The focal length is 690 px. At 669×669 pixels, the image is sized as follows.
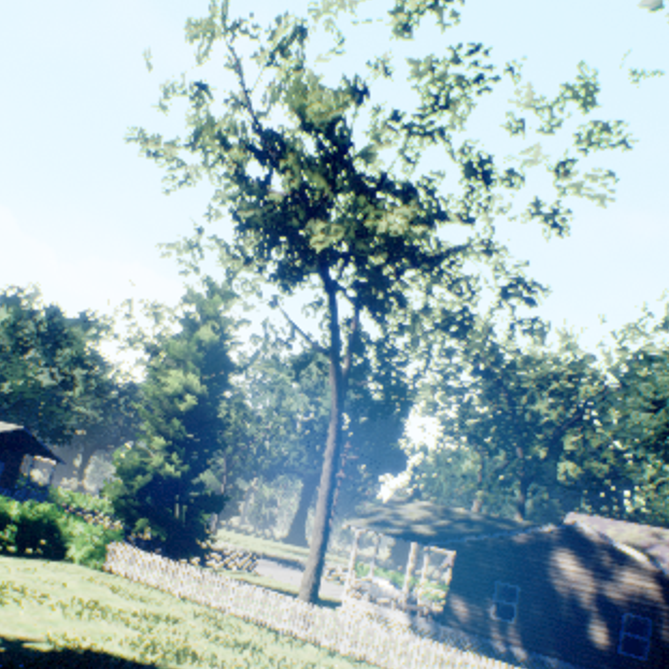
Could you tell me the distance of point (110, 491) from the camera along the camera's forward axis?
34987 mm

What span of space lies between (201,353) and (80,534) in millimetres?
11785

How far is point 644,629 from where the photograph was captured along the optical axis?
35.7m

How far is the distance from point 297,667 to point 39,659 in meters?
8.19

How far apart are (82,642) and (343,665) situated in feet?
29.0

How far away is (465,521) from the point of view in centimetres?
3488

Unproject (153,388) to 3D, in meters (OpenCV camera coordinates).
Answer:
(-10.37, 3.15, 38.03)

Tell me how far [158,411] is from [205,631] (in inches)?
701

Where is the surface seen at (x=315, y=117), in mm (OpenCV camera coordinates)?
(-755, -6754, 22621)

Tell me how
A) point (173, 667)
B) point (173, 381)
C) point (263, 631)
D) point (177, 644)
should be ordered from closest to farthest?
point (173, 667)
point (177, 644)
point (263, 631)
point (173, 381)

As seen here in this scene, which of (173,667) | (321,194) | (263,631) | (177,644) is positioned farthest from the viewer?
(321,194)

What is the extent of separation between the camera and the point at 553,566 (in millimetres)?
29336

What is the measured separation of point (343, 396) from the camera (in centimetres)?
2779

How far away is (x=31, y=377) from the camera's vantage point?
70.8 m

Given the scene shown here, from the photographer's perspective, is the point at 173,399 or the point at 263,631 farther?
the point at 173,399

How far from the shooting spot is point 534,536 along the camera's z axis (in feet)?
98.8

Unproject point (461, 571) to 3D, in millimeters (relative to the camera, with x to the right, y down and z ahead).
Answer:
(5595, 10791, 30912)

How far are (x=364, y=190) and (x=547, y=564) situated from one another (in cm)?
1751

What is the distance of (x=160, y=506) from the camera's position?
114 ft

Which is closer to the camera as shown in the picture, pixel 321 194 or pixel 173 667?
pixel 173 667

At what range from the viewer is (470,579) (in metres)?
30.6

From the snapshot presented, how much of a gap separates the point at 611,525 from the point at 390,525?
43399 mm

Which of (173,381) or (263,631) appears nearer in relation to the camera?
(263,631)
